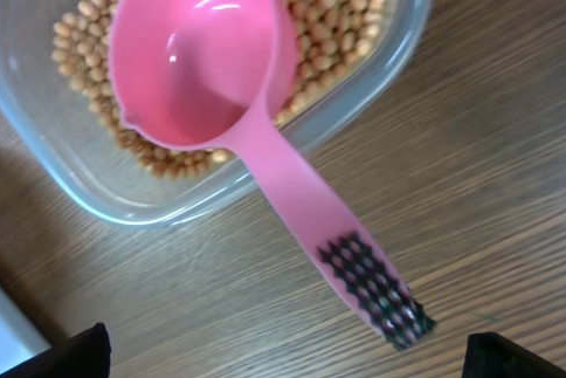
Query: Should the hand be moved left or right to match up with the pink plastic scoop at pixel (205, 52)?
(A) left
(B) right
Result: (A)
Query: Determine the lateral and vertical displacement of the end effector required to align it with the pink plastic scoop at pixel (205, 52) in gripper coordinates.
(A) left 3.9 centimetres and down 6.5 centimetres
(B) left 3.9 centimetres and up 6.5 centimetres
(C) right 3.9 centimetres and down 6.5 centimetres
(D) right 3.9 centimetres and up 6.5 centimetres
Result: (B)
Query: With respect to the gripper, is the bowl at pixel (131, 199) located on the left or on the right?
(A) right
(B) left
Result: (B)
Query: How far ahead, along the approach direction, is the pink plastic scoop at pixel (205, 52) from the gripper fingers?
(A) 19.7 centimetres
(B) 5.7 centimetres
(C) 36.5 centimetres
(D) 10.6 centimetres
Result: (D)
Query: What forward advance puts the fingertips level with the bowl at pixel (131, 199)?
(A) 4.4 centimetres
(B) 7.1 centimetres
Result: (B)
